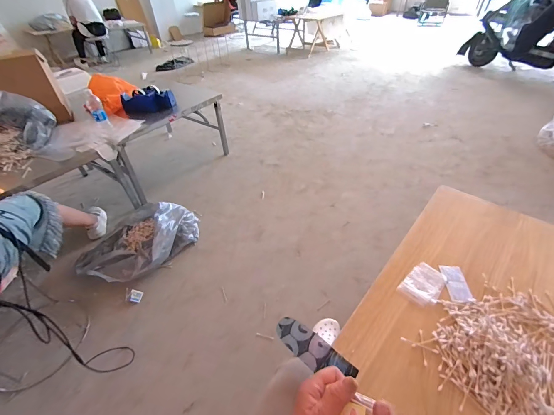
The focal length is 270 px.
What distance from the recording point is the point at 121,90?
64.04 inches

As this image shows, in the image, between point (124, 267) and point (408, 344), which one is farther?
point (124, 267)

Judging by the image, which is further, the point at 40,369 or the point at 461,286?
the point at 40,369

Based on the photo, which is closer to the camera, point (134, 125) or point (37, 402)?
point (37, 402)

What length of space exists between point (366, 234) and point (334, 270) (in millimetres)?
280

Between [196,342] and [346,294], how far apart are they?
2.133 ft

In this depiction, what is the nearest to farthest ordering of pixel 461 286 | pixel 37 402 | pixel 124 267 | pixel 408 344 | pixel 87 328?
pixel 408 344 → pixel 461 286 → pixel 37 402 → pixel 87 328 → pixel 124 267

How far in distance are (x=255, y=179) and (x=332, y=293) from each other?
3.075 ft

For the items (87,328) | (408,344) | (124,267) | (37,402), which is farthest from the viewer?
(124,267)

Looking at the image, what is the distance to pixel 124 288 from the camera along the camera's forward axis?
47.54 inches

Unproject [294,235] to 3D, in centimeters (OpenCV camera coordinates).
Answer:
(9.3, 15.3, 145.7)

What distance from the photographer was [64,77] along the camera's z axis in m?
2.183

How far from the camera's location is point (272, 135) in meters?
2.322

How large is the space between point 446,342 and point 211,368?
0.800m

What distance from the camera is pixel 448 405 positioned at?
1.545 feet

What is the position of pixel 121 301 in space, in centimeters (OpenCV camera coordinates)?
(-68.2, 41.6, 117.3)

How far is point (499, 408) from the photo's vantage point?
457 millimetres

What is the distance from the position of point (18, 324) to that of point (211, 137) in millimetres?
1566

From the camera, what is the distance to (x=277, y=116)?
251.0 cm

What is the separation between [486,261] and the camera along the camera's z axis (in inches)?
27.02

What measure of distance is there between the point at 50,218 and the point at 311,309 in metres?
1.137

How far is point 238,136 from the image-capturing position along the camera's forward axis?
88.39 inches

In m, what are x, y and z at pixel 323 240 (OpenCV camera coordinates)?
(0.249, 0.177, 1.409)
